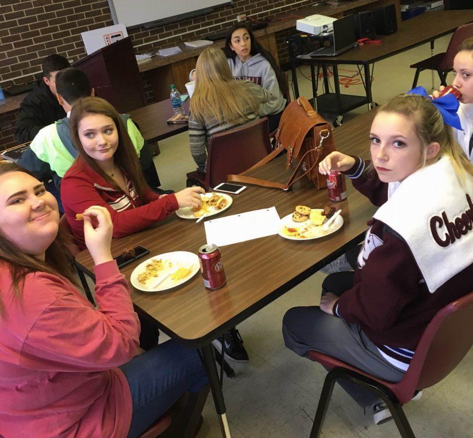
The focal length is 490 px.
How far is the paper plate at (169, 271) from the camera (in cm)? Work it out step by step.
Opposite edges: (130, 282), (199, 261)
Real size ≈ 23.3 cm
Size in pixels = √((199 − 130)² + (282 − 261)²) = 72 px
Distance = focal length × real size ÷ size in pixels = 490 × 23.3 ÷ 72 = 158.6 cm
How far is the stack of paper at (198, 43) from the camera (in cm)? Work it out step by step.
Opposite edges: (185, 46), (213, 41)
Real size ≈ 34.7 cm
Size in pixels = √((213 − 185)² + (46 − 41)²) = 28 px
Distance = focal length × real size ÷ size in pixels = 490 × 34.7 ÷ 28 = 607.2 cm
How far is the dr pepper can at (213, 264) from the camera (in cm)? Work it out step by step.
Opposite edges: (207, 244), (216, 289)
Real size ≈ 13.3 cm
Size in pixels = √((216 − 207)² + (289 − 244)²) = 46 px
Distance = focal length × real size ÷ size in pixels = 490 × 13.3 ÷ 46 = 141.7 cm
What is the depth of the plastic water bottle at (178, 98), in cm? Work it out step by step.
Opposite edges: (173, 84), (179, 114)
Real size ≈ 22.3 cm
Size in pixels = √((179 − 173)² + (114 − 84)²) = 31 px
Distance = focal length × real size ÷ size in pixels = 490 × 22.3 ÷ 31 = 352.5 cm
